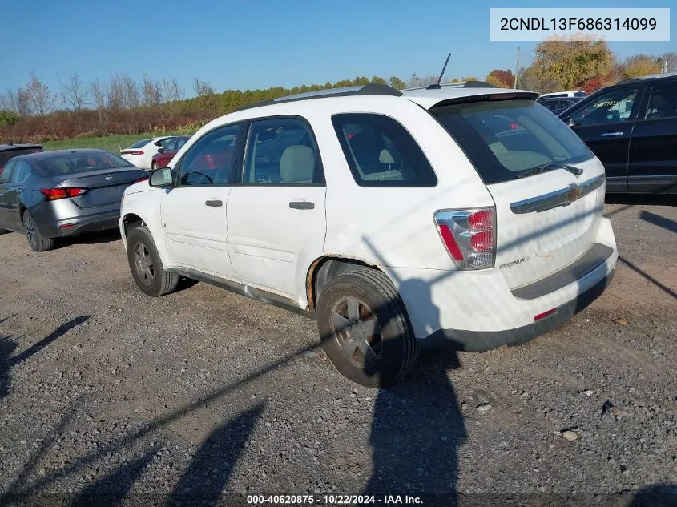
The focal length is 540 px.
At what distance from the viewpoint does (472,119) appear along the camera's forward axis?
3.20 m

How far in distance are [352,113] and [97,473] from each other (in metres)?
2.51

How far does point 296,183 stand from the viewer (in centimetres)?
362

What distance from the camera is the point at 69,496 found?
8.84 feet

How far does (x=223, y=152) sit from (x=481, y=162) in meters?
2.25

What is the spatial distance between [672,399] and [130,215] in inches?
192

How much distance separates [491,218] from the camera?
2.79 metres

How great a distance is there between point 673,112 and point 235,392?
648 centimetres

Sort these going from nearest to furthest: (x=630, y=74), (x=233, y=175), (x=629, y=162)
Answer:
(x=233, y=175)
(x=629, y=162)
(x=630, y=74)

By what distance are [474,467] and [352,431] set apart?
27.4 inches

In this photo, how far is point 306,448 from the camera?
115 inches

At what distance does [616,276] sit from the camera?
4.93m

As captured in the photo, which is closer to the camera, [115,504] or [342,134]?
[115,504]

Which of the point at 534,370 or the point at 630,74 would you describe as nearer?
the point at 534,370

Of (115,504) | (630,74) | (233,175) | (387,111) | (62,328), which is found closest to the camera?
(115,504)

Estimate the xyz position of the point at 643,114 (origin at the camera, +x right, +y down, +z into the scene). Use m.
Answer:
(4.00, -1.81, 7.09)

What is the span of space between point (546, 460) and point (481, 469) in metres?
0.33

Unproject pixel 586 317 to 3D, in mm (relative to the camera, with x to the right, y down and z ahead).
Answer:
(1899, 492, 4152)

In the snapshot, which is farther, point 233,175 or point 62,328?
point 62,328

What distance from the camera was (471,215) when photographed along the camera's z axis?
2.78 m

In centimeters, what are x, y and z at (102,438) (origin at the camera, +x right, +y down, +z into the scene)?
(-137, 108, 315)

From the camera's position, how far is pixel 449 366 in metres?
3.65

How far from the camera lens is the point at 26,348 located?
4539mm
